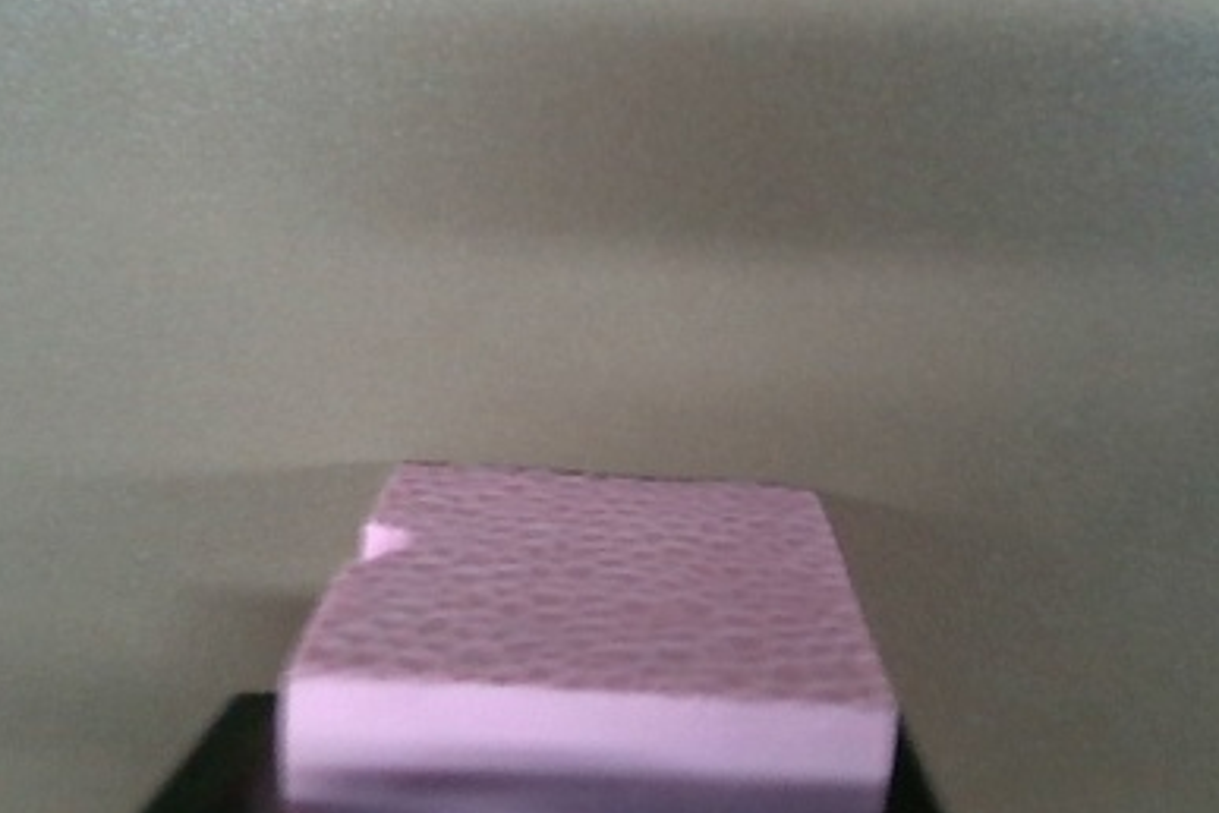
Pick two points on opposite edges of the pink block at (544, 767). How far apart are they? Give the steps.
Physical size ≈ 5.9 cm
Opposite edges: (285, 767), (886, 767)
Size in the image = 886 - 285 = 601 px
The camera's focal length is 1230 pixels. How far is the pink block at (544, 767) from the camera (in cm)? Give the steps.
Distance = focal length × physical size / size in the image = 1230 × 5.9 / 601 = 12.1 cm
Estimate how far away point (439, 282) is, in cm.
16.8
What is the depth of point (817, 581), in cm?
14.8
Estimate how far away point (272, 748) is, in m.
0.149
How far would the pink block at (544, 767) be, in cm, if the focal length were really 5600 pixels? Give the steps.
Distance = focal length × physical size / size in the image = 5600 × 5.9 / 601 = 55.0 cm
